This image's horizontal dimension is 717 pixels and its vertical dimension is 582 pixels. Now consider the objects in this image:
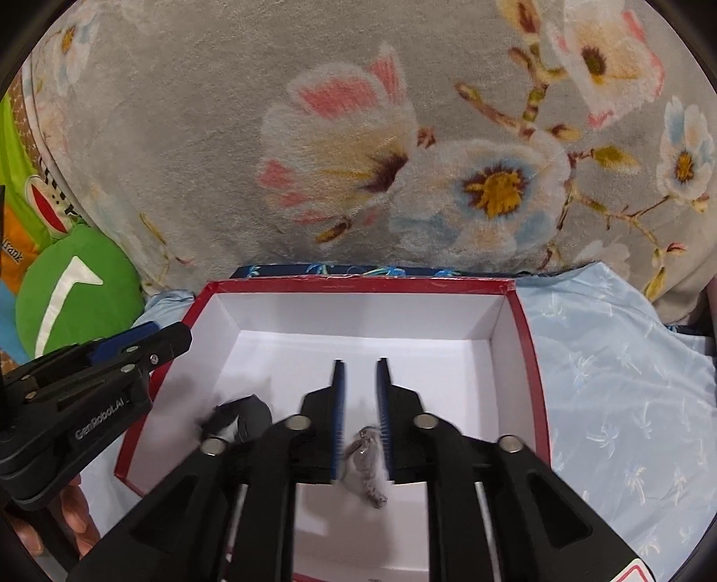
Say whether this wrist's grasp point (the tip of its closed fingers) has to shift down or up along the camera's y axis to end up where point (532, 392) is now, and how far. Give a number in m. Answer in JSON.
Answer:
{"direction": "down", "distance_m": 0.028}

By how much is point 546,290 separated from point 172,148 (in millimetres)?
493

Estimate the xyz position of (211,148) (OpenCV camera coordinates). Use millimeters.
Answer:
(-163, -166, 238)

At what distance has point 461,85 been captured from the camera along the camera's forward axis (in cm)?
17.5

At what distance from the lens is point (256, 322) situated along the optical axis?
0.326 meters

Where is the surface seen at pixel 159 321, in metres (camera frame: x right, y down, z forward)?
(-0.353, 0.037, 0.395)

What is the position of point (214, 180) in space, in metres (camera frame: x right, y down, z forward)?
(-0.172, -0.142, 0.274)

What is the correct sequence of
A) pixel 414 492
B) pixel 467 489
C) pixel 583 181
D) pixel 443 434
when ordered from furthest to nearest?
pixel 583 181 → pixel 414 492 → pixel 443 434 → pixel 467 489

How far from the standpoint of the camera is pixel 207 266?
0.394 metres

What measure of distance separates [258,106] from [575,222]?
381mm

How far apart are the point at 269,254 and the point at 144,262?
282 mm

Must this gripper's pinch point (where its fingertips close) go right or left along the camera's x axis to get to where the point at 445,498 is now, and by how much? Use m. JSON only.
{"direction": "right", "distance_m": 0.018}

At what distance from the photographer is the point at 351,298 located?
267 millimetres

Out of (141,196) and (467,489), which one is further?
(141,196)

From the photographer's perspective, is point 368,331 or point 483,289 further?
point 368,331

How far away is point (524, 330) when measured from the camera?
7.43 inches

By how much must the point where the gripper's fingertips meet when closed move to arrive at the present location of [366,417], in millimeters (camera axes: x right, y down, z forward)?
(5, 73, 116)

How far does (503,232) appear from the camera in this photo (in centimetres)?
29.4

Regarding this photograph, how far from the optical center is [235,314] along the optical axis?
321 millimetres

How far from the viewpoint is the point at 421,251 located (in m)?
0.344

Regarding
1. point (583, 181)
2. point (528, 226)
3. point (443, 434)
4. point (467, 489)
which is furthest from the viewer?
point (528, 226)

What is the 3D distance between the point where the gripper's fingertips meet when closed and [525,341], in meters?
0.136

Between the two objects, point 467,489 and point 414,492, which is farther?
point 414,492

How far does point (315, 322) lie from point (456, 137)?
243 mm

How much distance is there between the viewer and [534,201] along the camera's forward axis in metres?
0.251

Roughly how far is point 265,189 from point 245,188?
1.05 inches

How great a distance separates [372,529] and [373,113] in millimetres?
358
